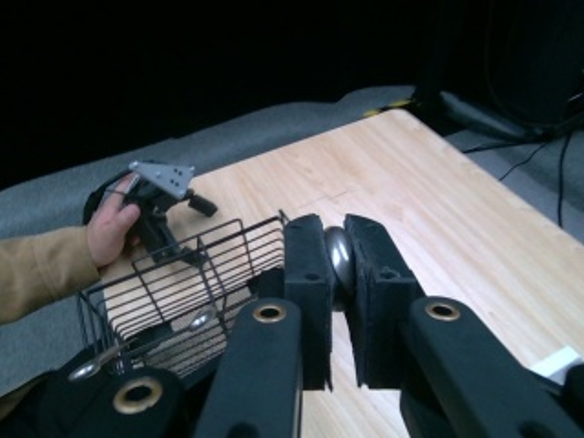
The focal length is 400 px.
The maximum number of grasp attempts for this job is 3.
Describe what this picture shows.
A black gripper holds a shiny metal object above a light wooden table, with a wire basket nearby and a person's hand holding another black device on the left.
Is the handle at (340, 258) less than 160 mm away from where the picture was taken? Return a boolean.
true
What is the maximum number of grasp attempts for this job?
The maximum is 3 grasp attempts.
Give me the depth of the surface at (250, 143). Report lengths in mm.
~1689 mm
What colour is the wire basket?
The wire basket is black.
Need depth of the surface at (566, 323) from the camera. Report lengths in mm.
~452 mm
Tell me how far into the scene the surface at (435, 331) sits, measured from the camera. Report lengths in mm.
~64 mm
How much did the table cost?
I can't tell from a photo.
